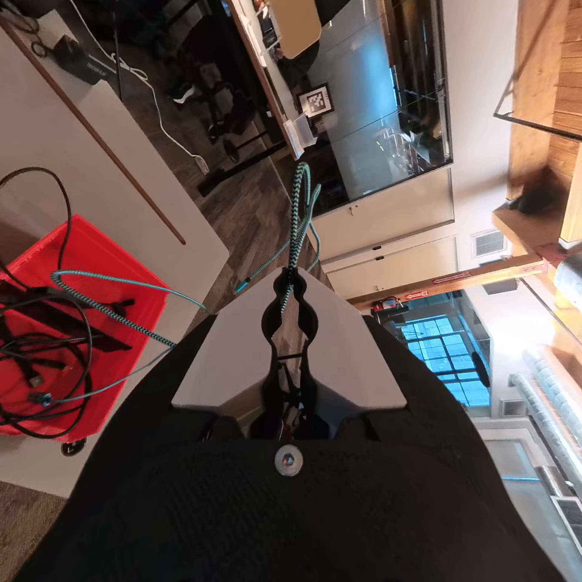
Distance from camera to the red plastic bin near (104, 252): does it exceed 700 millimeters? no
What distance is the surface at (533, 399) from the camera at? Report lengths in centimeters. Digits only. 396.1
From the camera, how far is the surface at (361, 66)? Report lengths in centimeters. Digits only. 300.8
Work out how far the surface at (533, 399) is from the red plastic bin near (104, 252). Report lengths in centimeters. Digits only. 583.0
